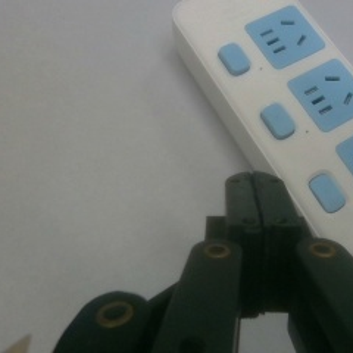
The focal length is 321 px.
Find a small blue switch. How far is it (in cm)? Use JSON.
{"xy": [277, 122], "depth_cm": 15.3}
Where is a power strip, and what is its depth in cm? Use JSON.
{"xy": [309, 111], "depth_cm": 15.8}
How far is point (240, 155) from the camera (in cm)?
18.1
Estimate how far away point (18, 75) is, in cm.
19.0
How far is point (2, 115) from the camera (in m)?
0.18
